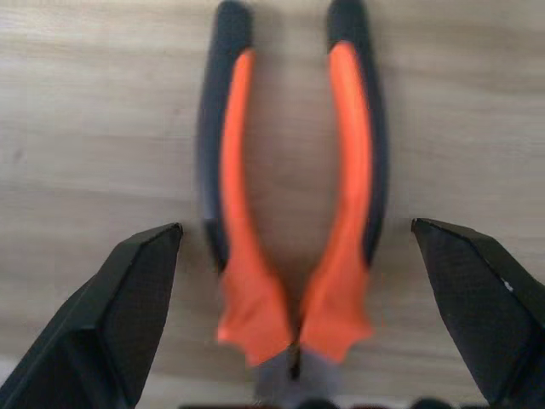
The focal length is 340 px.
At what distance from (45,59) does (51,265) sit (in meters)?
0.064

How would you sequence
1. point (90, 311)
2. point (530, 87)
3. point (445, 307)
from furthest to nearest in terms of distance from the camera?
point (530, 87) → point (445, 307) → point (90, 311)

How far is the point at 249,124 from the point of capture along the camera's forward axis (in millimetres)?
101

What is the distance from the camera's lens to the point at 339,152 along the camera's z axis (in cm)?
10.1

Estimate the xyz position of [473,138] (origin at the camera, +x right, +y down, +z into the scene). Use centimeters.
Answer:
(6.4, -2.0, 10.4)

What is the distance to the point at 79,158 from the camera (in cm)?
10.5

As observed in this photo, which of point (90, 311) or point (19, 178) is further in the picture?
point (19, 178)

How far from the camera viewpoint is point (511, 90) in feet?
0.342

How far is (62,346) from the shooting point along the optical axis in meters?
0.057

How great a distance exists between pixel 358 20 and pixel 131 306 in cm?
9.2

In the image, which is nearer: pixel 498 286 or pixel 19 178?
pixel 498 286

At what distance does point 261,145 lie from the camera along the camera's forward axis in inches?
3.96

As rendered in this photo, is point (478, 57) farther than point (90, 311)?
Yes

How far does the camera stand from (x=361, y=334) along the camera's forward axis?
89mm

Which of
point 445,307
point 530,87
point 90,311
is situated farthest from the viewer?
point 530,87

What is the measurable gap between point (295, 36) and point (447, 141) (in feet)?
0.186

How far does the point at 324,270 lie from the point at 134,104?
75 millimetres

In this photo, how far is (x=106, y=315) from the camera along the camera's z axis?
61 millimetres

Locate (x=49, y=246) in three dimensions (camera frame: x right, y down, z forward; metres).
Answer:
(-0.068, 0.014, 0.105)

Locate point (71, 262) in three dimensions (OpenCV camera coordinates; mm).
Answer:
(-61, 19, 105)

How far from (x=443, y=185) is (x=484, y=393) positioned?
2.23 inches

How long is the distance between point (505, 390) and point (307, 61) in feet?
0.308

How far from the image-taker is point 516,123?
10.4 cm
